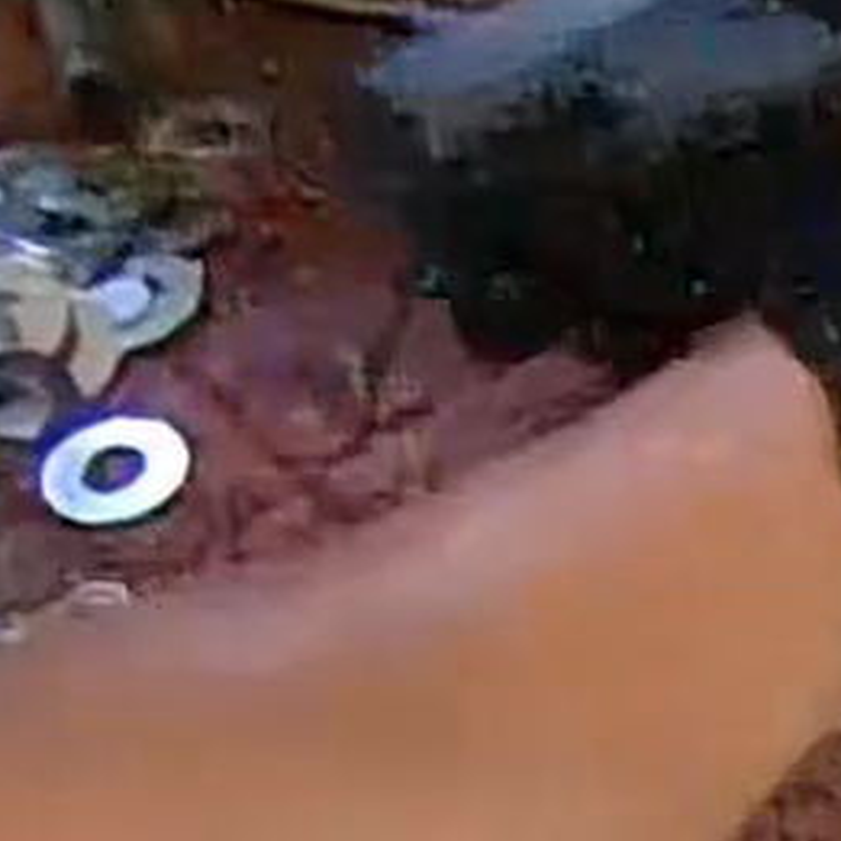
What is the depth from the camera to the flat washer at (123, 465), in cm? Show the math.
Edges: (36, 472), (191, 472)
Real span across the line of sight ≈ 2.3 cm
Span in the image = 191 − 36 = 155 px
Focal length ≈ 2480 px
Distance from the camera = focal length × real span ÷ span in the image = 2480 × 2.3 ÷ 155 = 36.8 cm
